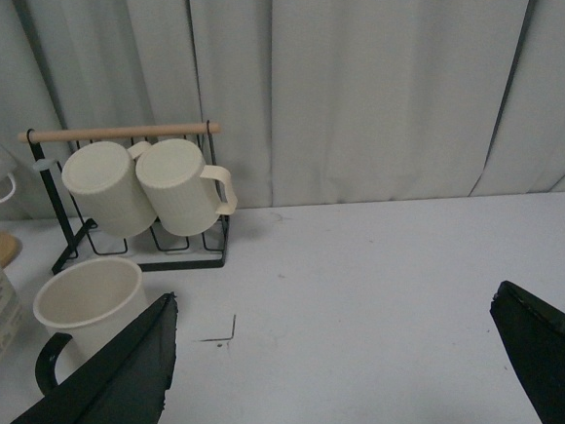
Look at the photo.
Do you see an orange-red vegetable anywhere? No.
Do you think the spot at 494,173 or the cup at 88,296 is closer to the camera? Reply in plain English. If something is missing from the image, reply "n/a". The cup at 88,296 is closest.
